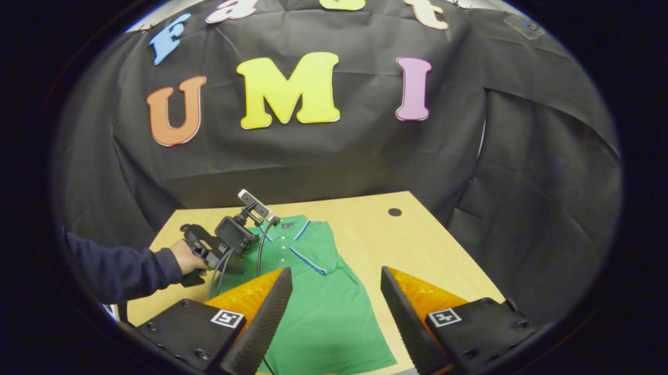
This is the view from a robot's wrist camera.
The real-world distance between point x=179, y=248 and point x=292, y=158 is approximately 52 cm.
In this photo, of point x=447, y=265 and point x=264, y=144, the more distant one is point x=264, y=144.
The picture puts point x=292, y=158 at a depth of 68 cm.
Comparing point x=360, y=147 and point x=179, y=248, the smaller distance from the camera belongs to point x=179, y=248.
